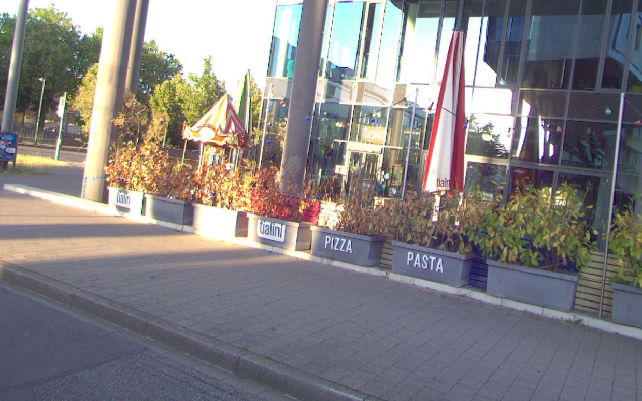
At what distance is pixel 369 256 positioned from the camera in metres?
7.16

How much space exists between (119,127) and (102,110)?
556 millimetres

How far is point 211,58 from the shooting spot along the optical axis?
3141 cm

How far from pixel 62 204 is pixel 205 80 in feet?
68.4

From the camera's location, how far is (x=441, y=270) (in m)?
6.48

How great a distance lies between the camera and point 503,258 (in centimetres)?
617

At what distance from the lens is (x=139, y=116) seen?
12.5 m

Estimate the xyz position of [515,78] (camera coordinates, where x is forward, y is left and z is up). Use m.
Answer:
(14.50, -5.68, 3.42)

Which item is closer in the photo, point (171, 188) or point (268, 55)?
point (171, 188)

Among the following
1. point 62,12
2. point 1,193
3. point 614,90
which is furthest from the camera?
point 62,12

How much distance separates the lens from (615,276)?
5.94 meters

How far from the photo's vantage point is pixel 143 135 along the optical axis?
12.1m

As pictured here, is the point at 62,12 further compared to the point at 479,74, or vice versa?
the point at 62,12

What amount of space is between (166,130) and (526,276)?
29.7ft

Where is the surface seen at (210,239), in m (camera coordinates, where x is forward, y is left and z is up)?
(8.67, 1.83, -0.62)

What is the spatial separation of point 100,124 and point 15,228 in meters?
4.46

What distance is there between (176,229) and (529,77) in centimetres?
1080

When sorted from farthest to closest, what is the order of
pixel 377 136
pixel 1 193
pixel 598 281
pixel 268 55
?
pixel 268 55 > pixel 377 136 > pixel 1 193 > pixel 598 281

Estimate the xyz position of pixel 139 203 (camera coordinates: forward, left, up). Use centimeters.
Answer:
(979, 340, -4)

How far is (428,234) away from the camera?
712 cm

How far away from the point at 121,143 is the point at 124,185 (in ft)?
6.87

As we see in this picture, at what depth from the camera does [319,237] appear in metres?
7.56

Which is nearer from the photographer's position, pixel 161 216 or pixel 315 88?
pixel 161 216
